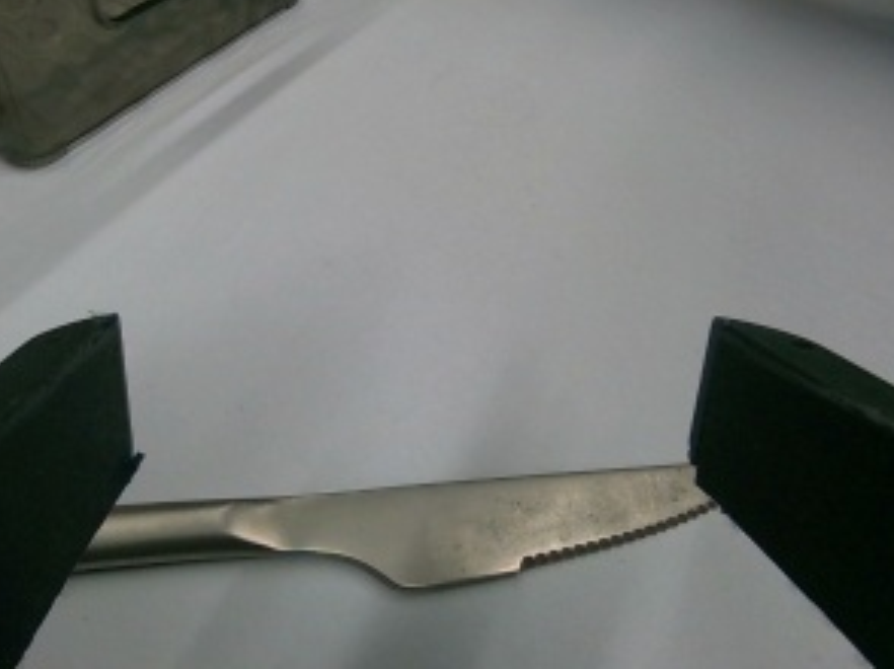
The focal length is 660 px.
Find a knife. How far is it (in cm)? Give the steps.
Pixel: (408, 524)
Endpoints: (391, 488), (398, 585)
Size in the image = √((398 − 391)² + (585 − 488)²) = 97 px
Actual size ≈ 1.9 cm
Depth = focal length × actual size ÷ size in the image = 660 × 1.9 ÷ 97 = 12.9 cm
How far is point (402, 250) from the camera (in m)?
0.193
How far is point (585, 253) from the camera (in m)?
0.201
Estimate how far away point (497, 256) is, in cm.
19.6
